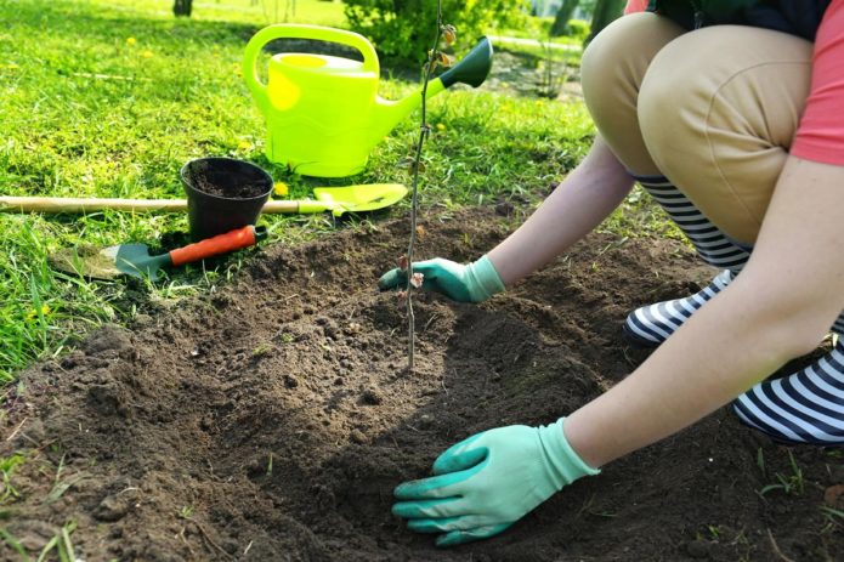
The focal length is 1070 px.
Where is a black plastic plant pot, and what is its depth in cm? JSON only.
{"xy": [224, 194], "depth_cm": 161.5}
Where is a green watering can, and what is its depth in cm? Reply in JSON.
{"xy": [335, 100], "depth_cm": 181.8}
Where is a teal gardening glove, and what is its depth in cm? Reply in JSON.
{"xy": [490, 483], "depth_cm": 114.5}
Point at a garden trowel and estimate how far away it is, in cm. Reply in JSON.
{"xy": [142, 256], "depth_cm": 151.0}
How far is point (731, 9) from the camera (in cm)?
115.3
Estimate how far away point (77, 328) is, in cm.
136.2
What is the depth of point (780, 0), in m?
1.14
